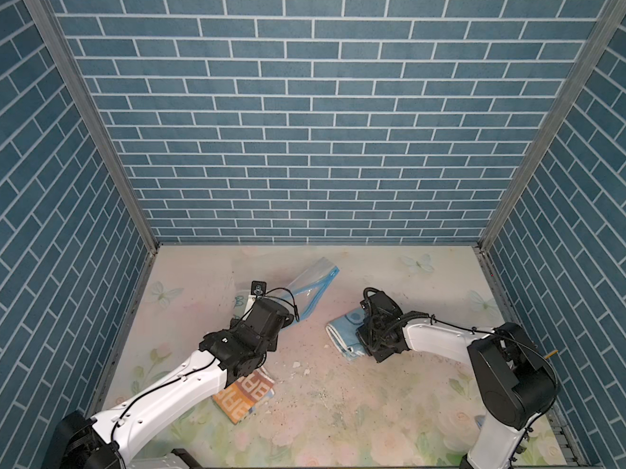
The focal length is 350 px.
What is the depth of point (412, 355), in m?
0.96
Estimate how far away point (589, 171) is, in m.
0.82
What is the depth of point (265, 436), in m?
0.83
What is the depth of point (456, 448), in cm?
81.7
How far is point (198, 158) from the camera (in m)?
1.01
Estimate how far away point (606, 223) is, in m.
0.77
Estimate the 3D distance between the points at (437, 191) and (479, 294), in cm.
35.4
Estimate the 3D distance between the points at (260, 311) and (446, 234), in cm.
89.1
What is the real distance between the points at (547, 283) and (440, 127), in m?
0.52
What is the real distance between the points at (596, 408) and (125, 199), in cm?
137.5
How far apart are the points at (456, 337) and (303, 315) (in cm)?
36.2
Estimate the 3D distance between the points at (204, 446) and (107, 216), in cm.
68.5
